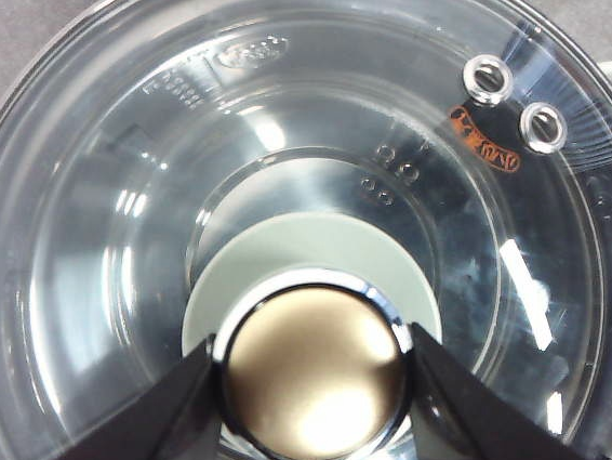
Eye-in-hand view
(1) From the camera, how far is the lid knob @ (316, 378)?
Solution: 10.8 centimetres.
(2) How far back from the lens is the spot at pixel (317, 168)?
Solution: 26.0 centimetres.
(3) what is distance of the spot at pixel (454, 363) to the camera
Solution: 10.5 centimetres.
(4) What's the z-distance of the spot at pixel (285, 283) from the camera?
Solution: 11.0 centimetres.
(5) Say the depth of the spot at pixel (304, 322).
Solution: 10.9 centimetres.
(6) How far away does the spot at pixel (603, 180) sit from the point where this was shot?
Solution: 16.3 centimetres.
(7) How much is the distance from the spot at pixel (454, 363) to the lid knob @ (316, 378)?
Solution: 3.0 centimetres.
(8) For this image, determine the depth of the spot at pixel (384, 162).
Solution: 25.6 centimetres.
